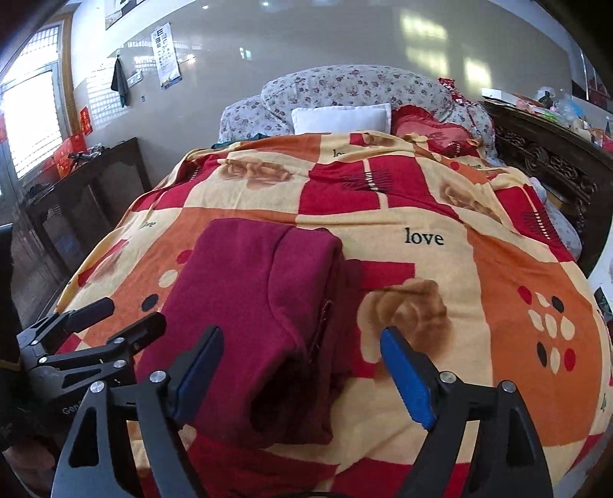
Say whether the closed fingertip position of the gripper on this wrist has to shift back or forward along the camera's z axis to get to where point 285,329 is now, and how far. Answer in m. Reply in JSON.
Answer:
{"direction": "forward", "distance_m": 0.029}

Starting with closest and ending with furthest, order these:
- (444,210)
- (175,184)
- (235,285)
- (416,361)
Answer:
(416,361)
(235,285)
(444,210)
(175,184)

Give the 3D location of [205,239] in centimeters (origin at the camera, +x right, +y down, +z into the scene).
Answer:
(-12.5, -3.3, 28.9)

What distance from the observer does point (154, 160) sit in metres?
1.442

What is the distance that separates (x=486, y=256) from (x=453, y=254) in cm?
6.5

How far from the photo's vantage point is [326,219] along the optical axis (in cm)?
34.3

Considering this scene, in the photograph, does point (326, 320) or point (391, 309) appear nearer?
point (326, 320)

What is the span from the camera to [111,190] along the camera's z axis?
161.3cm

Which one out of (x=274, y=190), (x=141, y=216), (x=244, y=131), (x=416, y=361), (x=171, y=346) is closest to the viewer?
(x=416, y=361)

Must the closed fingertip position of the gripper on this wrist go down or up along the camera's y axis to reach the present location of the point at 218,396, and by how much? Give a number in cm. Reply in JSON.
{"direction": "down", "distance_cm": 5.0}

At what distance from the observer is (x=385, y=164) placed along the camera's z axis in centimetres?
46.3

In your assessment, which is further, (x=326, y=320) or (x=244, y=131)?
(x=244, y=131)

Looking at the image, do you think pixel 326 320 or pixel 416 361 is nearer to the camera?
pixel 416 361

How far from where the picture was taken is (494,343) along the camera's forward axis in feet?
0.572

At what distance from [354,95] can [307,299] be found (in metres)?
0.971

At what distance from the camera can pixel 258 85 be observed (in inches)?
40.40

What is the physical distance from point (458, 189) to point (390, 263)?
0.329m

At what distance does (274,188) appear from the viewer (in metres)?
0.405

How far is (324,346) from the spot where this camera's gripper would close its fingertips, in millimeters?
50

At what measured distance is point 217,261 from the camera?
25.1 cm

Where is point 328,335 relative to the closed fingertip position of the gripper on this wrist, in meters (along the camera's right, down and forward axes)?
(0.019, 0.019, 0.049)

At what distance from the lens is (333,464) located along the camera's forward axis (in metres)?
0.134

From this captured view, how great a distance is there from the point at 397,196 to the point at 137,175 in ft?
6.474

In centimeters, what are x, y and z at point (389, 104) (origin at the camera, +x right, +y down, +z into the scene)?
(35.2, -64.4, 74.4)

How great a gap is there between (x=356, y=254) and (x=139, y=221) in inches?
19.77

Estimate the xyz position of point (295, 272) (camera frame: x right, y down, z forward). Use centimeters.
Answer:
(-0.6, 0.7, 20.9)

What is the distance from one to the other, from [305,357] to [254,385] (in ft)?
0.126
